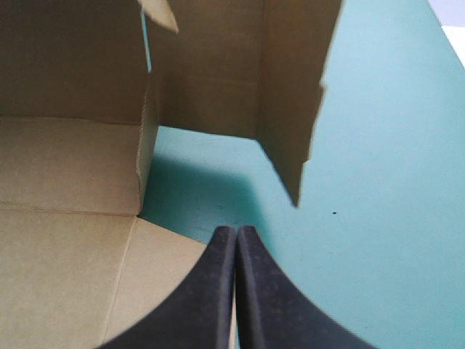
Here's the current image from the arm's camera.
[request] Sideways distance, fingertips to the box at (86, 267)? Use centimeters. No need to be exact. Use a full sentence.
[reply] Compared with the fingertips, the box at (86, 267) sits off to the side by 12 centimeters to the left.
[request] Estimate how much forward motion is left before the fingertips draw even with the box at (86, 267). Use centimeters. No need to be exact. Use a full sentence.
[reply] Projected onto the approach axis, the distance from the fingertips to the box at (86, 267) comes to 15 centimeters.
